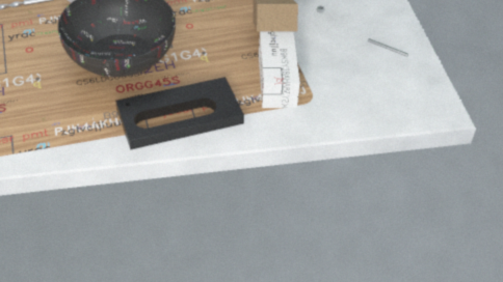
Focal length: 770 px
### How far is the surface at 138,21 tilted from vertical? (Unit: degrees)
about 44°

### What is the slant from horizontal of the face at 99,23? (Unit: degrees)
about 46°

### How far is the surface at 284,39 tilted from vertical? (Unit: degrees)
about 90°

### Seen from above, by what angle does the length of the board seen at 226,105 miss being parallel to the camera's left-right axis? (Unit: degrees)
about 20°

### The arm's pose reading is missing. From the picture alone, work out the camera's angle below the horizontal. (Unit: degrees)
about 47°

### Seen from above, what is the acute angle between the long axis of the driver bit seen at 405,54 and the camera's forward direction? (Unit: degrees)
about 61°

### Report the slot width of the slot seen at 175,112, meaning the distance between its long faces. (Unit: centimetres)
about 2.8 centimeters

